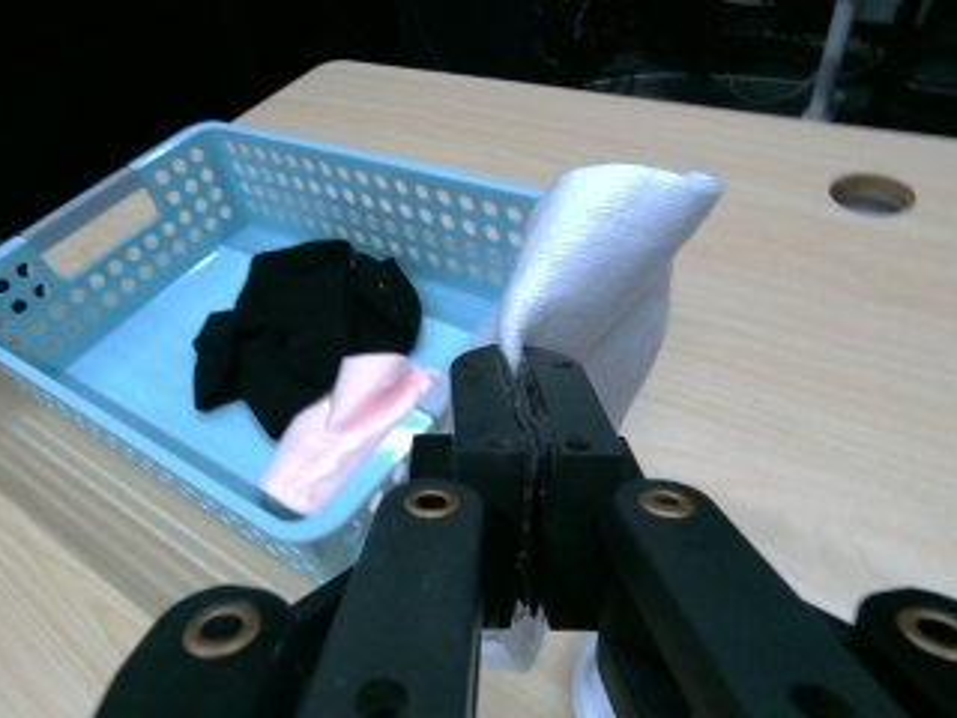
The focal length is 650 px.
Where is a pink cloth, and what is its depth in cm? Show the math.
Pixel: (333, 435)
Edges: (277, 496), (403, 356)
Size in pixels = √((403 - 277)² + (496 - 356)²) = 188 px
True size ≈ 9.1 cm
Depth = focal length · true size / size in pixels = 650 · 9.1 / 188 = 31.5 cm
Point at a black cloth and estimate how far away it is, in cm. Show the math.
Pixel: (330, 306)
Edges: (195, 394), (393, 264)
Size in pixels = √((393 - 195)² + (394 - 264)²) = 237 px
True size ≈ 13.6 cm
Depth = focal length · true size / size in pixels = 650 · 13.6 / 237 = 37.3 cm
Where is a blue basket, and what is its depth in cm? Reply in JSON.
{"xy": [88, 330], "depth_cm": 41.5}
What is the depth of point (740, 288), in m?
0.377
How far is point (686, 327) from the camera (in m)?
0.363
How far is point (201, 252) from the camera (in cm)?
46.8
